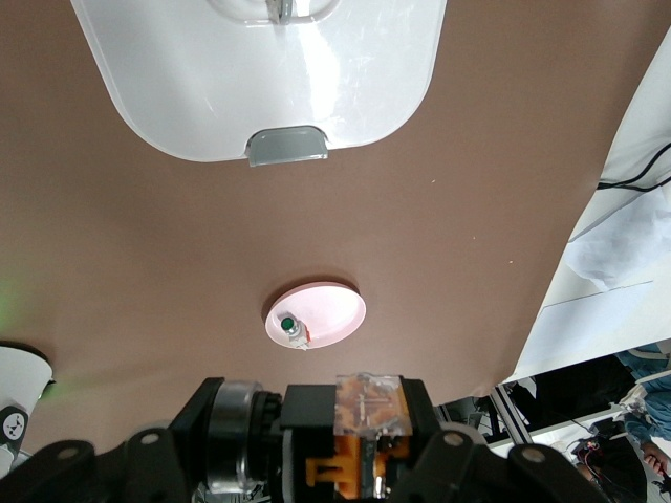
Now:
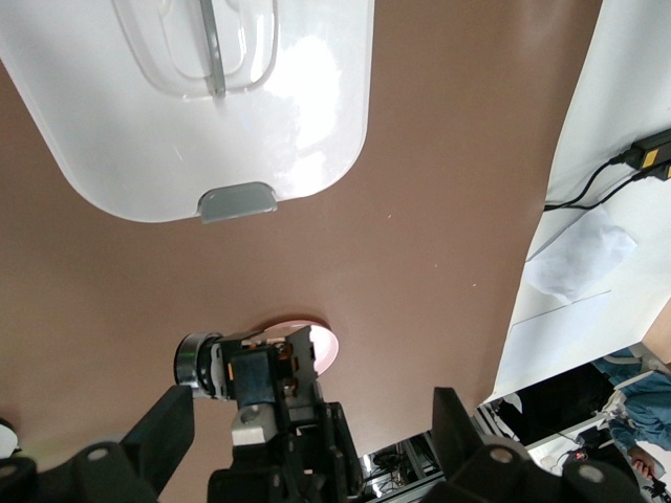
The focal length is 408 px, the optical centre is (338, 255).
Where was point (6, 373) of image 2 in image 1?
[44, 307]
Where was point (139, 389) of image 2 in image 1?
[167, 335]
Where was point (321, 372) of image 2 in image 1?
[343, 338]
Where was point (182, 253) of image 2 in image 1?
[219, 202]
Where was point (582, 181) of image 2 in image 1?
[643, 160]
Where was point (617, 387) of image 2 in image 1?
[638, 381]
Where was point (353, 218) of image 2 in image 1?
[396, 180]
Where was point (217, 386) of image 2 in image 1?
moved
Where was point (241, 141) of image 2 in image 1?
[298, 78]
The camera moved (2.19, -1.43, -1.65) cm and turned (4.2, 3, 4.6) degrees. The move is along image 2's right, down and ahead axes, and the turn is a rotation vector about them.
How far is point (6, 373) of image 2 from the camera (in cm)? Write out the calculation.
Same point in image 1: (44, 307)
Lens distortion: small
Without the rotation = (44, 307) rotated by (-4.2, -3, -4.6) degrees = (12, 366)
Shift in y = 366 - 373 = -7 px, too small to triangulate
Estimated depth ≈ 57.9 cm
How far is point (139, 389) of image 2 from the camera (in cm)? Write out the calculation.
Same point in image 1: (167, 335)
Lens distortion: small
Without the rotation = (167, 335) rotated by (-4.2, -3, -4.6) degrees = (146, 384)
Shift in x = 146 - 139 = 7 px, too small to triangulate
Estimated depth ≈ 69.1 cm
